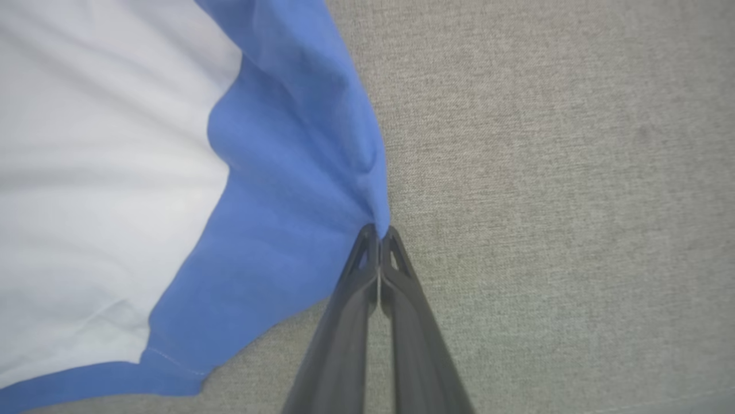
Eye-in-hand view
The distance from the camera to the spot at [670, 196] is 12.7 centimeters.
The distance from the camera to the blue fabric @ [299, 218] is 13.1 centimeters.
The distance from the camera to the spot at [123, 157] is 13.0 centimeters.
